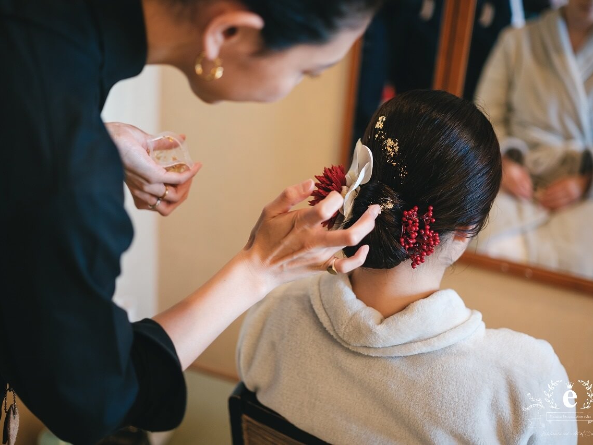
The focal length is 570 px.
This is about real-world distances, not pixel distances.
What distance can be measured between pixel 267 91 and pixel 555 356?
0.72 m

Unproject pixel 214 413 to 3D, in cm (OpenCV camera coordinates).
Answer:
(-32, 74, 219)

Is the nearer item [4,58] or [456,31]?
[4,58]

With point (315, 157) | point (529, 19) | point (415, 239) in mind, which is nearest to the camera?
point (415, 239)

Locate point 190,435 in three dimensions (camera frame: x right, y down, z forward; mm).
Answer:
(-395, 791, 2100)

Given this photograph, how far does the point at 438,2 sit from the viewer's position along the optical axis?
1.74m

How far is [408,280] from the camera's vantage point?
1.03 m

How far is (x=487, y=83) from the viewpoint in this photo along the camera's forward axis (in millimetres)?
1756

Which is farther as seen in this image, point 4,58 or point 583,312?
point 583,312

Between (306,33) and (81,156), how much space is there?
0.89 ft

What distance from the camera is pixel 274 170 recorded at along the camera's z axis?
2.13 metres

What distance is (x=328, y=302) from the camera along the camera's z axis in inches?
42.2

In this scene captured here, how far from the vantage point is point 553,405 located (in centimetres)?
96

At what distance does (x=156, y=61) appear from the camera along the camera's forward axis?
2.34 feet

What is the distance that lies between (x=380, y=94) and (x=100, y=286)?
1458 millimetres

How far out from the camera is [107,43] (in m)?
0.65

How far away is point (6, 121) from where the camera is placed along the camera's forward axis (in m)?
0.56

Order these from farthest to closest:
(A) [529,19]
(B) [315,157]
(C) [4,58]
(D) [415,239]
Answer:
(B) [315,157] > (A) [529,19] > (D) [415,239] > (C) [4,58]

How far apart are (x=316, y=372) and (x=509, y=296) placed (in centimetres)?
104

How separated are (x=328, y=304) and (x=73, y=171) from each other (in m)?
0.61

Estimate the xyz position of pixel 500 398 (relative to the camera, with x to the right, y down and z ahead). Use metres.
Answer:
(0.34, 0.29, 0.95)

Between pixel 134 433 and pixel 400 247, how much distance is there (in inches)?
52.4

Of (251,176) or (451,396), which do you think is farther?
(251,176)
